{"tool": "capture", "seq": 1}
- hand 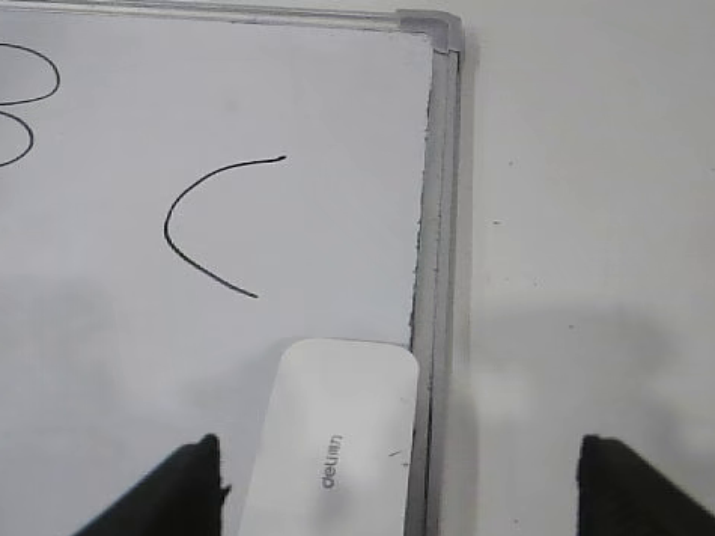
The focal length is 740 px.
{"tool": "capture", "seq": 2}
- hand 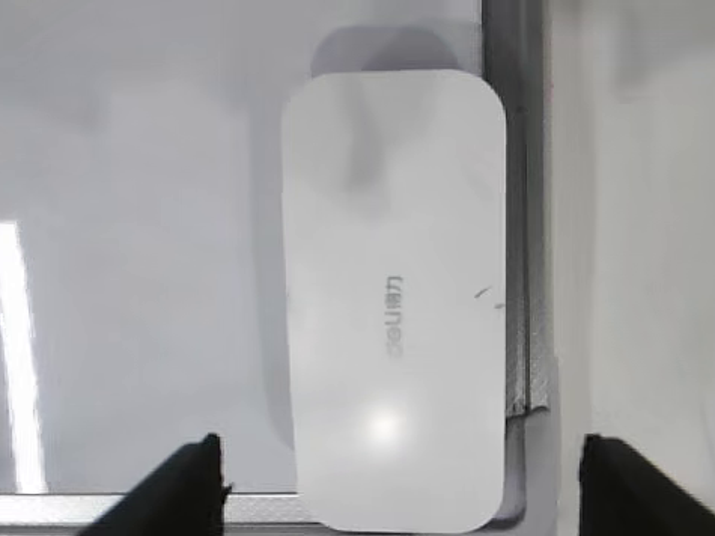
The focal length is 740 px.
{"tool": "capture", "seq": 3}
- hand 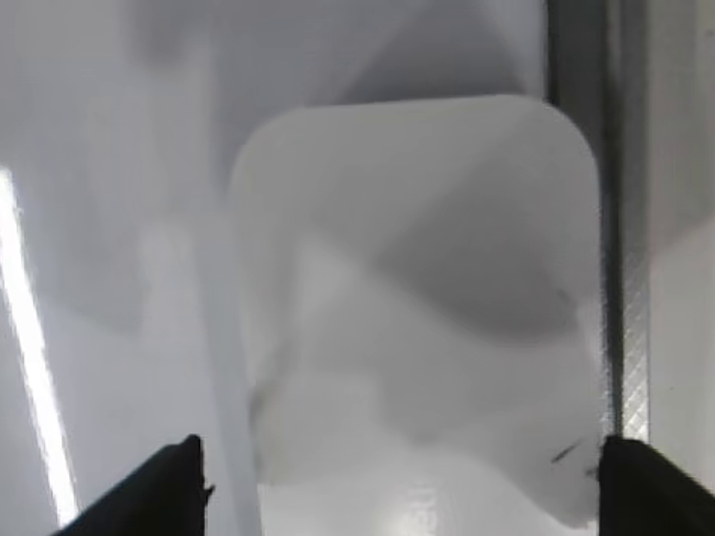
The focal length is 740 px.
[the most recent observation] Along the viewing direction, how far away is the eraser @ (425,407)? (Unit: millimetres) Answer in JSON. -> {"value_mm": 131}
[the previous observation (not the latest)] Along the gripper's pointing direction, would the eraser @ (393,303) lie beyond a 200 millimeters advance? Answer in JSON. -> {"value": false}
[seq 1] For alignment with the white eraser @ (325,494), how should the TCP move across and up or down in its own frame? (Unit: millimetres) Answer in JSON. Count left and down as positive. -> {"left_mm": 26, "down_mm": 106}
